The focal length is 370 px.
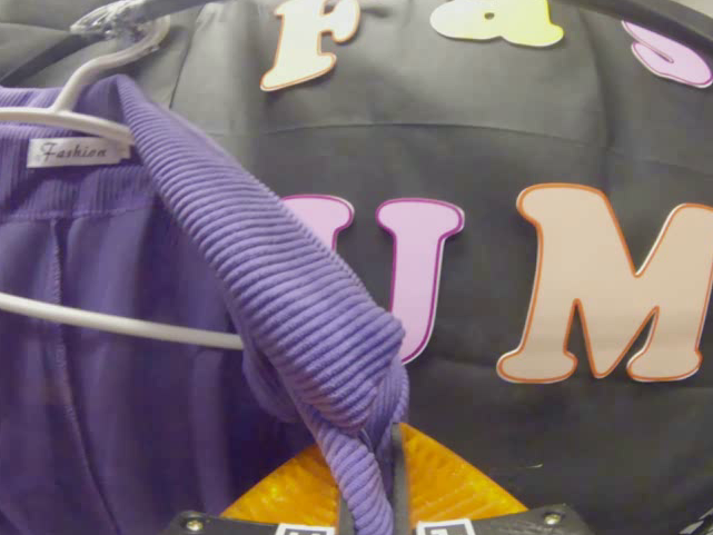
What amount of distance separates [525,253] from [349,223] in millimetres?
243

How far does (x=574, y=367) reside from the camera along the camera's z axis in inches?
15.48

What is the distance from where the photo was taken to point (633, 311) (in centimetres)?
36.4

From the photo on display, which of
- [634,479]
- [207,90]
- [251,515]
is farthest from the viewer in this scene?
[207,90]

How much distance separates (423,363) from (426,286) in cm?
11.8

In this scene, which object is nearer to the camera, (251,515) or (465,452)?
(251,515)

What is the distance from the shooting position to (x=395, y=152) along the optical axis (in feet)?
1.56

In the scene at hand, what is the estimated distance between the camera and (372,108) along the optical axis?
1.630 feet

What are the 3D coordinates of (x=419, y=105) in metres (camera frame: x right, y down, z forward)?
(0.091, -0.274, 0.471)

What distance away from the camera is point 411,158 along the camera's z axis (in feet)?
1.53

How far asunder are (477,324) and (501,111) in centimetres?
33.8

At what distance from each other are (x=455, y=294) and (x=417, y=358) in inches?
4.38

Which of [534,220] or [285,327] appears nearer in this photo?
[285,327]

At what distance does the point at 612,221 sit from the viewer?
1.175ft

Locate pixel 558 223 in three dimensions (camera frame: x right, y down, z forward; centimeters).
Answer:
(24.5, -6.4, 37.8)

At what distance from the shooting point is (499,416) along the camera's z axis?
416 mm

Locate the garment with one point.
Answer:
(99, 360)

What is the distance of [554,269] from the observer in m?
0.39
